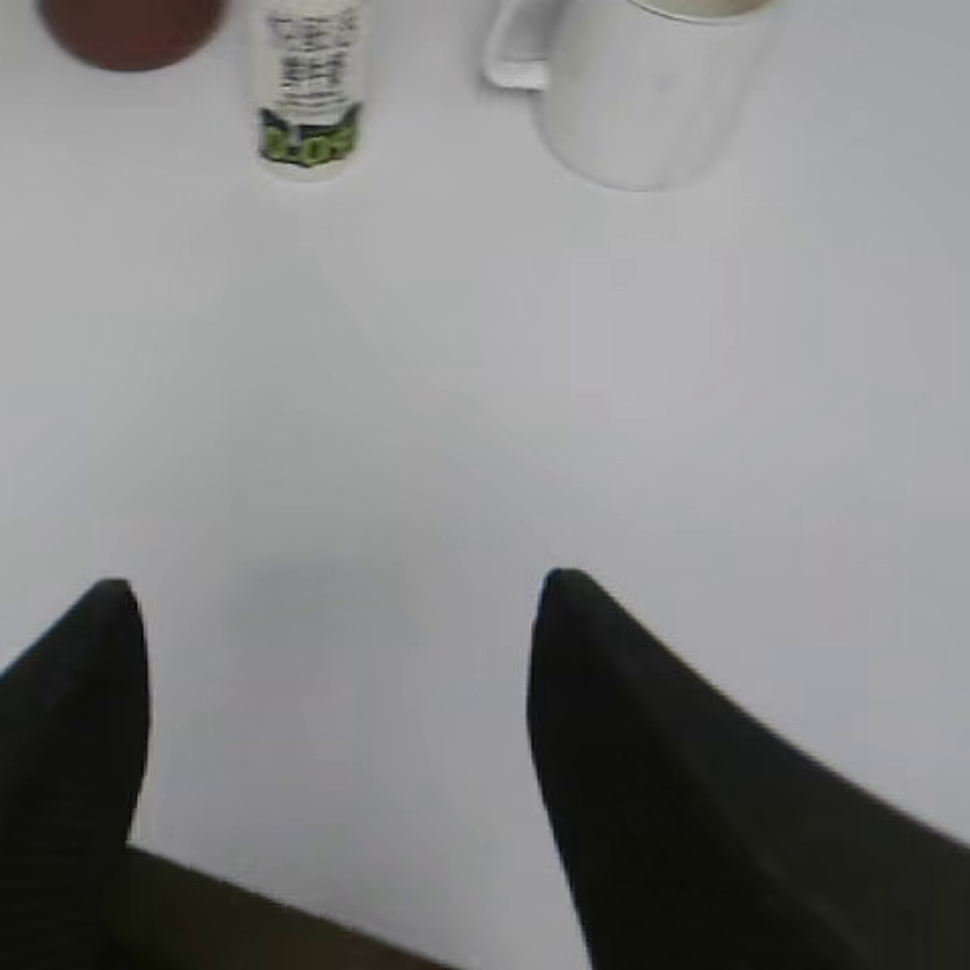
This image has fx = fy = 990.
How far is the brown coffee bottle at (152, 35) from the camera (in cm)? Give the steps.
Real size ~ 6.8 cm
Edge pixels: (55, 35), (209, 35)
Apparent size = 209 - 55 = 154 px
Distance = focal length * real size / apparent size = 990 * 6.8 / 154 = 43.7 cm
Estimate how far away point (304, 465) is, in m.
0.364
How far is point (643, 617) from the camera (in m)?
0.340
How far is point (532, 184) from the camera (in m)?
0.428
